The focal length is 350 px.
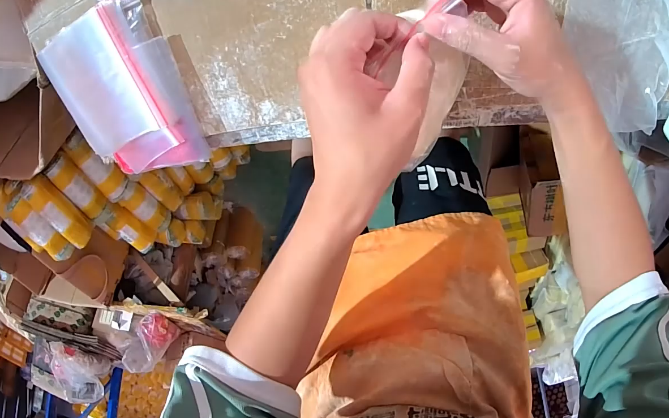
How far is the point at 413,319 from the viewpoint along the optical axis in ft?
1.38

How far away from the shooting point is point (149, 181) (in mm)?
951

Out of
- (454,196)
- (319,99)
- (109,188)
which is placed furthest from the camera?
(109,188)

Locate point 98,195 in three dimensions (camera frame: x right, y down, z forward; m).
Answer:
(-0.635, -0.023, 0.778)

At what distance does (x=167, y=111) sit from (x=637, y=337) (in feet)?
1.82

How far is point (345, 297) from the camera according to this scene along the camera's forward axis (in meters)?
0.46

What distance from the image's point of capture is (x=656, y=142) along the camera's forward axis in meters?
0.46

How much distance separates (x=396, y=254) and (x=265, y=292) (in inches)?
9.45

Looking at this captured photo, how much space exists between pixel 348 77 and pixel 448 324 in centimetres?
34.1

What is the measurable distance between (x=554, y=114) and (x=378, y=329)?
1.064ft

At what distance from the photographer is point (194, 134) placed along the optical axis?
16.74 inches

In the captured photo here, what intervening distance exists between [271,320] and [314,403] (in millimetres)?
248

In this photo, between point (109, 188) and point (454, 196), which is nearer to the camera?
point (454, 196)

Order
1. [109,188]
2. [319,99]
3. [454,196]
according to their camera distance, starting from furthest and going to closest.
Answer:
[109,188], [454,196], [319,99]

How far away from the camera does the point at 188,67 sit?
1.184 ft

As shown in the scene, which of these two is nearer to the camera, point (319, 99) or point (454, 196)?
point (319, 99)

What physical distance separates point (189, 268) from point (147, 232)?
0.692ft

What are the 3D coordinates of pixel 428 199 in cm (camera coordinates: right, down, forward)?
(14.6, -1.4, 52.8)

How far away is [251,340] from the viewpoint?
0.903 feet

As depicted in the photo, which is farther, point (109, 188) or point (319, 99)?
point (109, 188)

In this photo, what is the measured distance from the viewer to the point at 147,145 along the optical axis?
1.388 ft

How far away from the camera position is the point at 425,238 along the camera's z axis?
1.520 feet

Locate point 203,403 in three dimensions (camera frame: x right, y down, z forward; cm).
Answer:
(-12.1, 17.6, 26.2)
